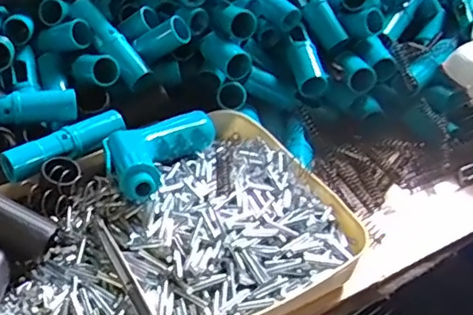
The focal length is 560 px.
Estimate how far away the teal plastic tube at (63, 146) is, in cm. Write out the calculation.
Endpoints: (2, 170), (123, 119)
Real size ≈ 12.1 cm
Size in pixels = sqrt((123 - 2)^2 + (170 - 119)^2) = 131 px
Depth = focal length * real size / size in pixels = 560 * 12.1 / 131 = 51.7 cm
